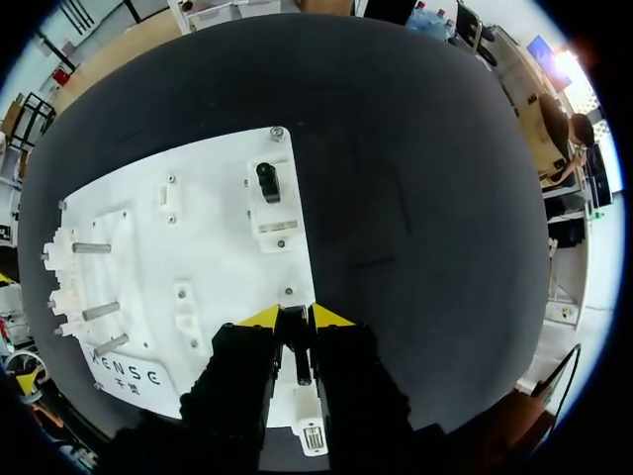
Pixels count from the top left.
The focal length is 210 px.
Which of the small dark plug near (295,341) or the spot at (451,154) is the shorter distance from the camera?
The small dark plug near (295,341)
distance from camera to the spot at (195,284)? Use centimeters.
Roughly 13.1 cm
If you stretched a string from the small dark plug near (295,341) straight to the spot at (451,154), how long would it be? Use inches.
Roughly 8.1 in
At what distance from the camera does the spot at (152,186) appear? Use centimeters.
Roughly 13.5 cm
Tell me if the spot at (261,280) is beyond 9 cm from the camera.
Yes
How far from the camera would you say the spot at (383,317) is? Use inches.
Roughly 5.6 in
